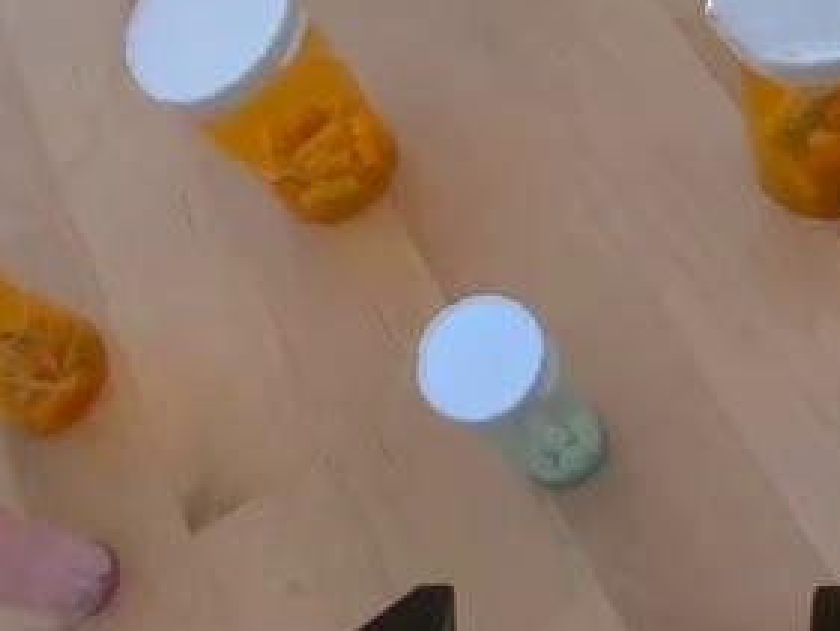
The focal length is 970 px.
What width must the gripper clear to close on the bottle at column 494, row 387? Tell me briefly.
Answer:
To grasp the bottle at column 494, row 387, the gripper must open about 21 millimeters.
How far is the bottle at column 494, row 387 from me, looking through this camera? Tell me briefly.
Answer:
The camera is separated from the bottle at column 494, row 387 by 185 millimeters.
